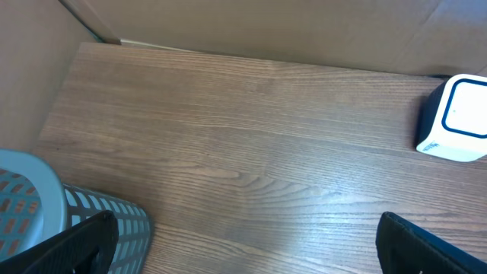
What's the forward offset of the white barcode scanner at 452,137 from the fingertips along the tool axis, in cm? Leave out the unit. 28
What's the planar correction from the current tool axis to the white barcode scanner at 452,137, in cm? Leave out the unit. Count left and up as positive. [-33, -10]
